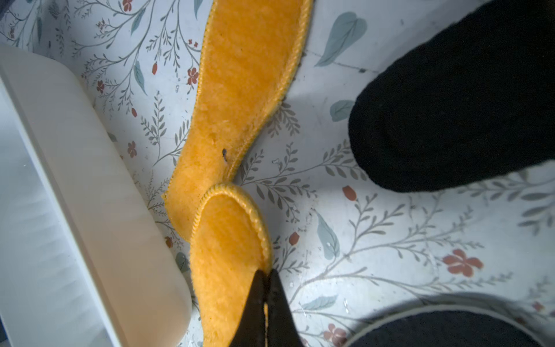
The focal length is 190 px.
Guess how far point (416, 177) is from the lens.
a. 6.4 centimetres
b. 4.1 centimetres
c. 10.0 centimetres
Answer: c.
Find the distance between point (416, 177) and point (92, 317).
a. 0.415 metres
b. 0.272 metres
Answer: a.
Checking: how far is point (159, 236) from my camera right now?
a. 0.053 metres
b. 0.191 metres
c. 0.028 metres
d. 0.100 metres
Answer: b.
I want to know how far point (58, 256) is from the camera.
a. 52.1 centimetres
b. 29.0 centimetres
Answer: b.
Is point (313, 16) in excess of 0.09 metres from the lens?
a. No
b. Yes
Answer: b.
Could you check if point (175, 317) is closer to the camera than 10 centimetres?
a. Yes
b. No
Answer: b.
